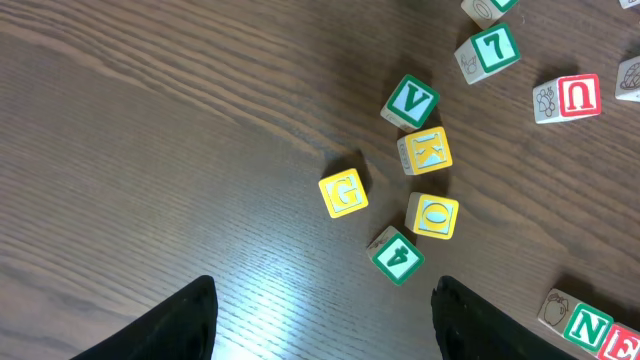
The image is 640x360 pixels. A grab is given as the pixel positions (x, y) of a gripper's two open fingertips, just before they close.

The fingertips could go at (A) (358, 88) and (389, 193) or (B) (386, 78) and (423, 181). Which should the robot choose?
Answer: B

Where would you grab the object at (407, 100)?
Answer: [[379, 136], [444, 118]]

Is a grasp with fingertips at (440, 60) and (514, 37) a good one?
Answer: Yes

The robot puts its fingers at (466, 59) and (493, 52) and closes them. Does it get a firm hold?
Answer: No

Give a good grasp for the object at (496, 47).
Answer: [[444, 26], [499, 103]]

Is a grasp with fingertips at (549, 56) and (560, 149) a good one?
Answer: Yes

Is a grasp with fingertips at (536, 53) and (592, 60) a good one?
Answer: No

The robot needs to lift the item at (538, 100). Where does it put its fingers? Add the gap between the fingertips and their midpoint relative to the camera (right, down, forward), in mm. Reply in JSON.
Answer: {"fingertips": [[541, 72], [569, 133]], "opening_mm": 55, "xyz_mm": [188, -62, 258]}

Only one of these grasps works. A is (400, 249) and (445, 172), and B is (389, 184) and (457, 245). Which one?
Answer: B

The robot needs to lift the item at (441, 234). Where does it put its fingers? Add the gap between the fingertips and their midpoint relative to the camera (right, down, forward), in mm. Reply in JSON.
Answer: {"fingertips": [[387, 201], [465, 222]], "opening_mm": 65, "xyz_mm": [84, 25, 262]}

